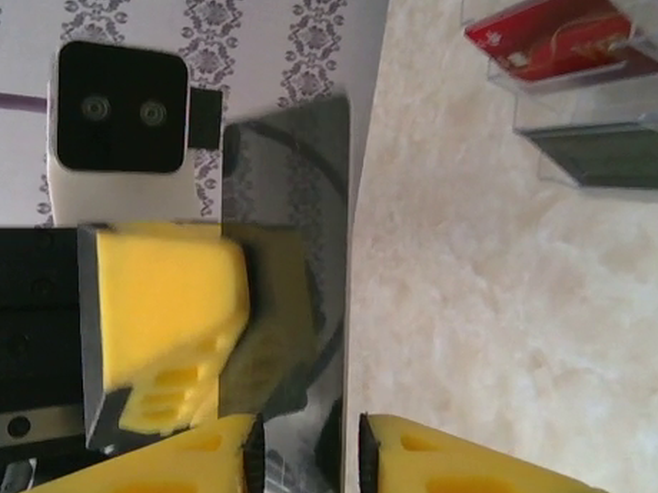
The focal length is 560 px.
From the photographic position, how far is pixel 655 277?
0.931 feet

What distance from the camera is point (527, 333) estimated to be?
14.56 inches

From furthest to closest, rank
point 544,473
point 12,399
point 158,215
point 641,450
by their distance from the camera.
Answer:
point 641,450, point 158,215, point 12,399, point 544,473

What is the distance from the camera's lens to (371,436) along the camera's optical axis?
83 millimetres

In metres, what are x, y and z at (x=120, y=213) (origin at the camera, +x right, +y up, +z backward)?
(-0.069, 0.011, -0.184)

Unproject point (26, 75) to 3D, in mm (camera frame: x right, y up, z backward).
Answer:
(-349, 198, -626)

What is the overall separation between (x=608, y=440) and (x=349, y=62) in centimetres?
57.3

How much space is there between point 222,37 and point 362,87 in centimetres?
19.4

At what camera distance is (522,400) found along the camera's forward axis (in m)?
0.367

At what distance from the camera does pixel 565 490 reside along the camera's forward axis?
6.7 centimetres

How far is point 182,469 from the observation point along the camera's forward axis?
7.1 centimetres

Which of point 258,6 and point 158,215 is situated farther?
point 258,6

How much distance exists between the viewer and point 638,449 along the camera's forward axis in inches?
11.10

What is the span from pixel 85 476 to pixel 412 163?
517mm

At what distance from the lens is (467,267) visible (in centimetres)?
44.6

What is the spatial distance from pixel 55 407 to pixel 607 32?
0.249 metres

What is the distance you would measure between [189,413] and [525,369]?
280 millimetres

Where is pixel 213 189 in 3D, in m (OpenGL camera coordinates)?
(-0.142, 0.070, -0.686)

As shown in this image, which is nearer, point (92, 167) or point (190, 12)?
point (92, 167)

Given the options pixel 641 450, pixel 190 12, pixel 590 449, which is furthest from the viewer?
pixel 190 12

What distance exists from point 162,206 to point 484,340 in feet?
0.955

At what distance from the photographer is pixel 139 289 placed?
0.376 ft

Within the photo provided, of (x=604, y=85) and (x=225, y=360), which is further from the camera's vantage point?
(x=604, y=85)
